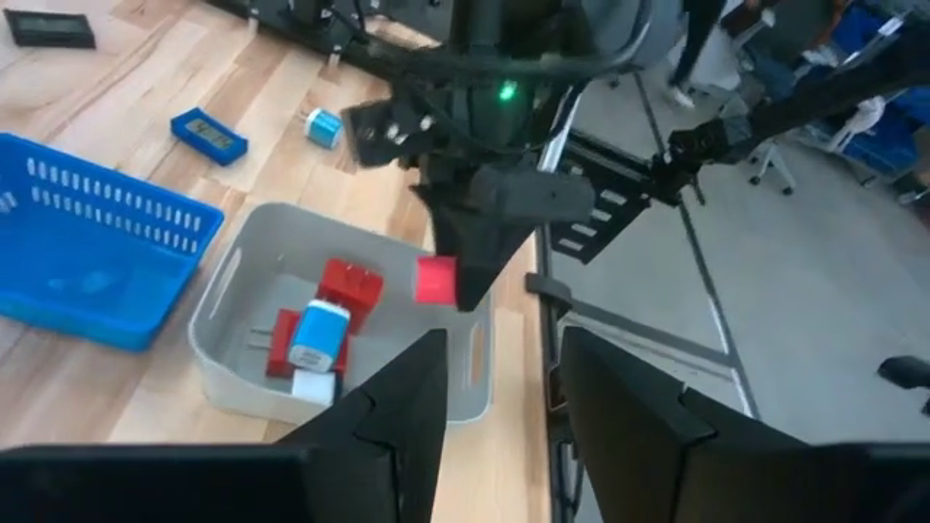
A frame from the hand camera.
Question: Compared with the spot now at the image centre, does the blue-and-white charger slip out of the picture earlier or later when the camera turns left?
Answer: Later.

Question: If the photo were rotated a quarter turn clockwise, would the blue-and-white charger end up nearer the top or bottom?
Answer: Top.

